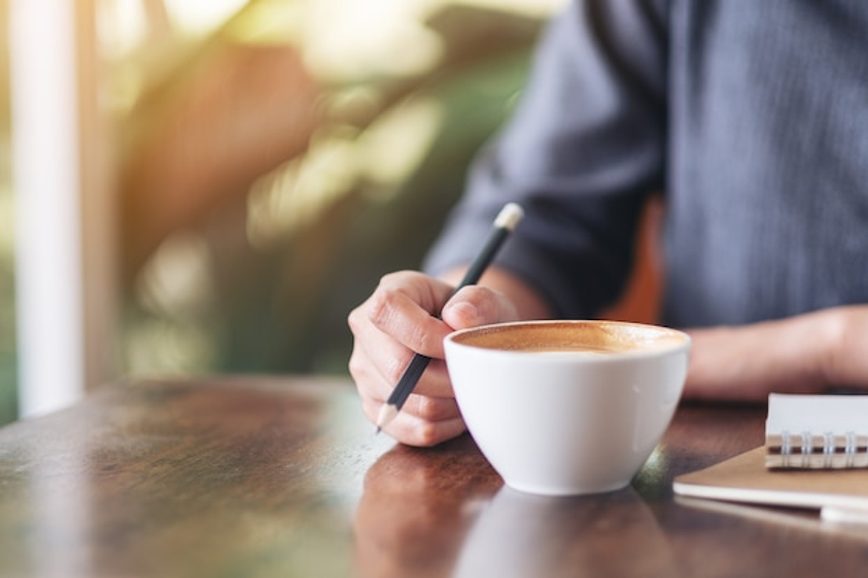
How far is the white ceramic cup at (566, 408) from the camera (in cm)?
62.2
